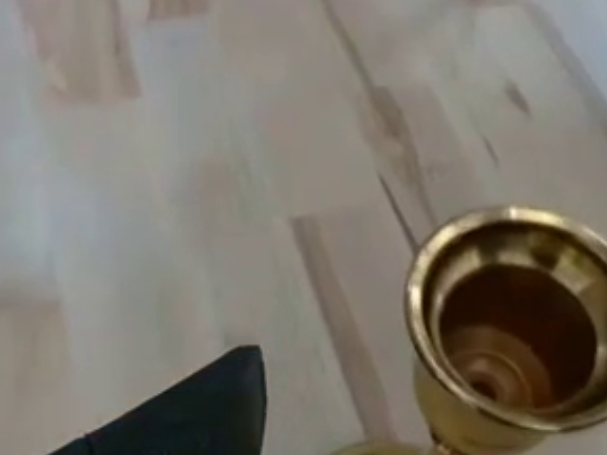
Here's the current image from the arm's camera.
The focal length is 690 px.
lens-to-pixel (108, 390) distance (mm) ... 241
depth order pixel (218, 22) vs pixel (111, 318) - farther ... pixel (218, 22)
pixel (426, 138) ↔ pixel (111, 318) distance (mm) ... 153
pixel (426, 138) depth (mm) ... 312
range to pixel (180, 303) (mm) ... 260
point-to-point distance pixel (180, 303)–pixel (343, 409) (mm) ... 71
